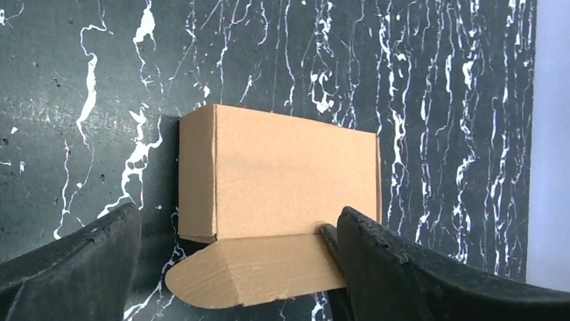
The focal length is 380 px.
How far away is the cardboard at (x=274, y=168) from the hand's fingertips? A rough figure will do. 14cm
